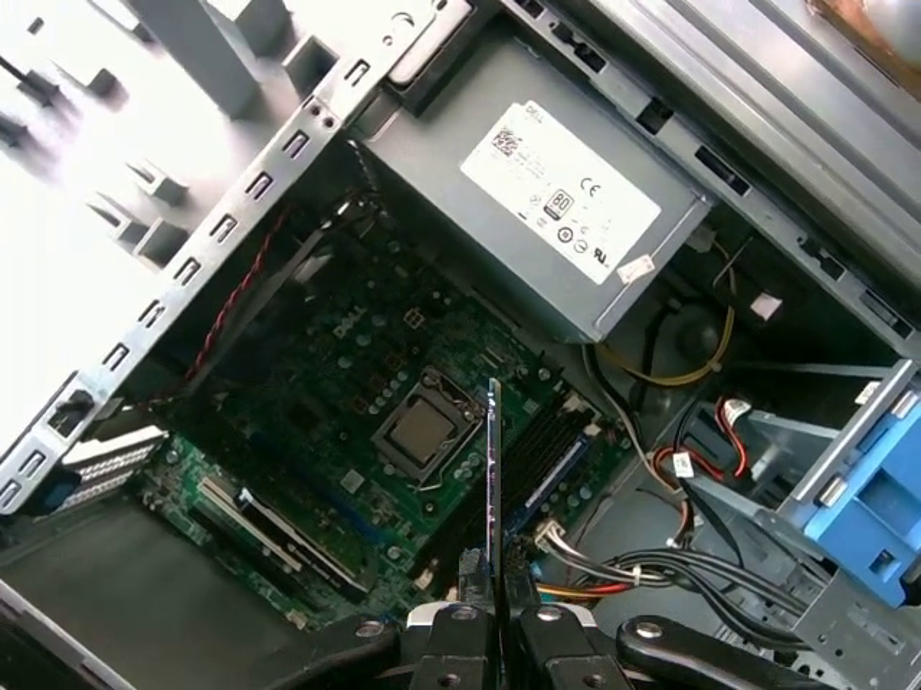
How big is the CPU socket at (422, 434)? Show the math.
True size: about 6.6 cm
Edge pixels: (397, 467), (459, 388)
Size in pixels = sqrt((459 - 397)^2 + (467 - 388)^2) = 100 px
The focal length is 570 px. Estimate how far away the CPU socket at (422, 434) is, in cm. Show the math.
Depth = focal length * true size / size in pixels = 570 * 6.6 / 100 = 37.6 cm
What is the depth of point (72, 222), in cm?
38.6
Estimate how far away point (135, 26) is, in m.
0.37
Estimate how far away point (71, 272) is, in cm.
38.7
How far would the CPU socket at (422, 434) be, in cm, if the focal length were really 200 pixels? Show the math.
Depth = focal length * true size / size in pixels = 200 * 6.6 / 100 = 13.2 cm
